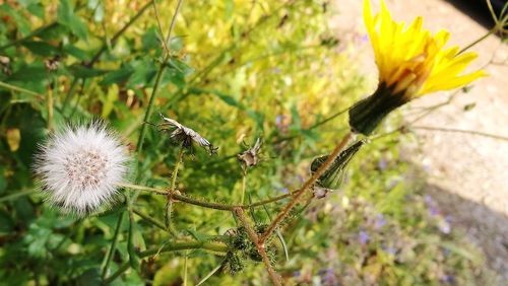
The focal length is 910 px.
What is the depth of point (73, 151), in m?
0.268
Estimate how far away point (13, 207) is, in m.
0.398
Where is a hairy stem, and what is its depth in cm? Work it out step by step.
Position in the image: (305, 188)
Edge pixels: (259, 241), (352, 134)
Apparent size = √((352 − 259)² + (241 − 134)²) = 142 px
Physical size ≈ 3.7 cm
Depth = focal length × physical size ÷ apparent size = 910 × 3.7 ÷ 142 = 23.7 cm
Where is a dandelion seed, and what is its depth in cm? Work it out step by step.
Position in the image: (81, 168)
Edge pixels: (49, 201), (114, 136)
Apparent size = √((114 − 49)² + (201 − 136)²) = 92 px
Physical size ≈ 2.7 cm
Depth = focal length × physical size ÷ apparent size = 910 × 2.7 ÷ 92 = 26.7 cm
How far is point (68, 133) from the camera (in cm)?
27.3
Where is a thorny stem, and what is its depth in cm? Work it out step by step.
Position in the image: (207, 203)
Edge pixels: (118, 185), (295, 195)
Apparent size = √((295 − 118)² + (195 − 185)²) = 177 px
Physical size ≈ 4.8 cm
Depth = focal length × physical size ÷ apparent size = 910 × 4.8 ÷ 177 = 24.7 cm
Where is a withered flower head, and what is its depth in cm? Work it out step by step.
Position in the image: (185, 135)
Edge pixels: (159, 114), (215, 152)
Apparent size = √((215 − 159)² + (152 − 114)²) = 68 px
Physical size ≈ 1.9 cm
Depth = focal length × physical size ÷ apparent size = 910 × 1.9 ÷ 68 = 25.4 cm
